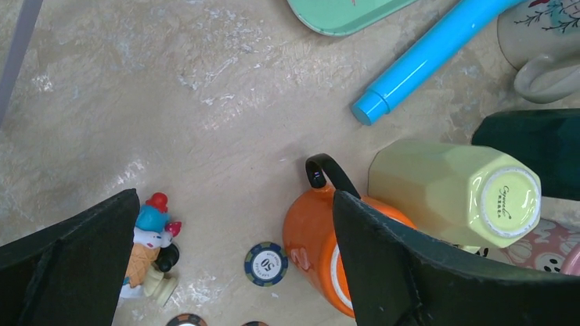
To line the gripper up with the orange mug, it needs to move 51 mm to the right.
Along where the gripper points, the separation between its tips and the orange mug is 38 mm.
